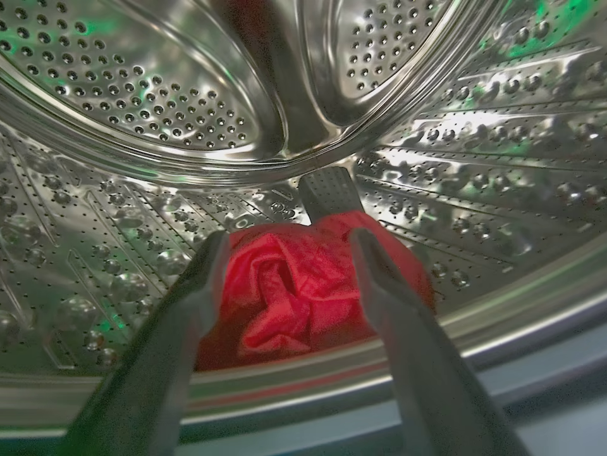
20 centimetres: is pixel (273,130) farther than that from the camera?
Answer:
yes
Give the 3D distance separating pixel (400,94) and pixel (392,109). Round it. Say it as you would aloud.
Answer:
two centimetres
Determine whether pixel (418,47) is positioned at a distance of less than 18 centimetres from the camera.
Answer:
no
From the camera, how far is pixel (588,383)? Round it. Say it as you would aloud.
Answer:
thirteen centimetres
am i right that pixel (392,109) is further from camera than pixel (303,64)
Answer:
yes
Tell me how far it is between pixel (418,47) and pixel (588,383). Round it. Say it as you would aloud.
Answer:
thirty-five centimetres
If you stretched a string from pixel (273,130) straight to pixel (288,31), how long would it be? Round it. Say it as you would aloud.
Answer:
twelve centimetres
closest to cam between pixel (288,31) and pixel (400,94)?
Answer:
pixel (288,31)
